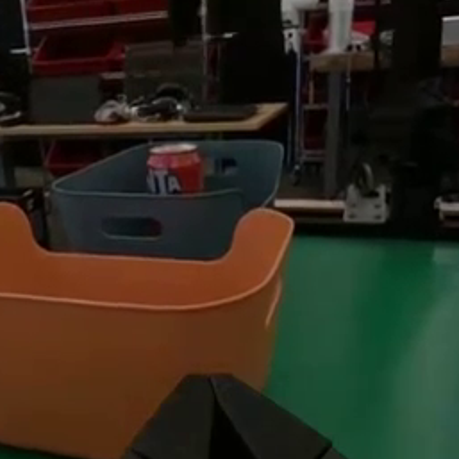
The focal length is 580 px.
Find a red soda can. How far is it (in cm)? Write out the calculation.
Location: (175, 161)
Edges: (149, 168), (202, 168)
Span in pixels = 202 − 149 = 53 px
Actual span ≈ 5.8 cm
Distance from the camera = focal length × actual span ÷ span in pixels = 580 × 5.8 ÷ 53 = 63.5 cm
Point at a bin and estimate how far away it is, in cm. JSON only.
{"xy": [65, 334], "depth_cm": 31.8}
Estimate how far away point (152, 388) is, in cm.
32.4
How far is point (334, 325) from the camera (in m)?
0.50
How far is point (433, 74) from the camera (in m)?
0.64
